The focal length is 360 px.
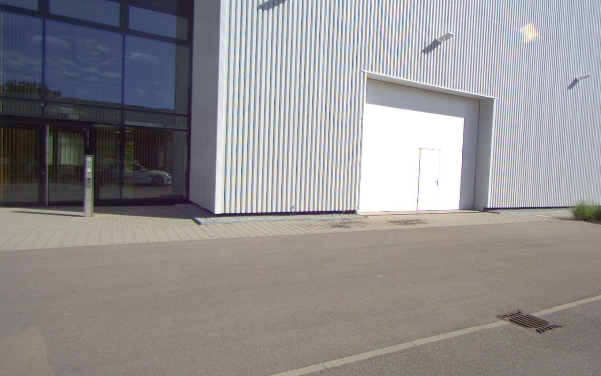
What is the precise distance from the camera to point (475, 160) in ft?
48.6

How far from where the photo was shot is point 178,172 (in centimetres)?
1268

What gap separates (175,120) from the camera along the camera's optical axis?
49.6 feet

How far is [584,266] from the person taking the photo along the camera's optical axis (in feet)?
21.3

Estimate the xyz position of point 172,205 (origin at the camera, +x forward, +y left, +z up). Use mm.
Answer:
(11801, 4154, -548)

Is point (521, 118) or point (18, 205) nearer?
point (18, 205)

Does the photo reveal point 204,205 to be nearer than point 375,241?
No

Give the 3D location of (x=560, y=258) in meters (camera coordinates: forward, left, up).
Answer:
(6.90, -5.02, -1.31)

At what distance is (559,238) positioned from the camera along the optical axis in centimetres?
891

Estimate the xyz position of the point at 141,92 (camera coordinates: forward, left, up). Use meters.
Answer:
(11.81, 5.20, 3.00)

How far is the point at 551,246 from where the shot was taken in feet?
26.6

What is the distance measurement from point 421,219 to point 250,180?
5.26 metres

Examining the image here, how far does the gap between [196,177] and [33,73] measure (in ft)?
17.8

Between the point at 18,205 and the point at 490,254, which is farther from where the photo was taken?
the point at 18,205

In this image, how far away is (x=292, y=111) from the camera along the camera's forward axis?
10.2 m

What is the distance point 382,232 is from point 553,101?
43.7 ft

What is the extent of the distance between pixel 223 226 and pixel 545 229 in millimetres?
9084

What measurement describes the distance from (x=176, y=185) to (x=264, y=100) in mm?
6662

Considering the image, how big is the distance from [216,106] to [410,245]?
18.8ft

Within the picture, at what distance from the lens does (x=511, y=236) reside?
29.4 ft

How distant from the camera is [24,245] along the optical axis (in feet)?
19.5

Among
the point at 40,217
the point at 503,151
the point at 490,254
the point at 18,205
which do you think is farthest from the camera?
the point at 503,151

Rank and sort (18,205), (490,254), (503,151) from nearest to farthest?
(490,254) < (18,205) < (503,151)
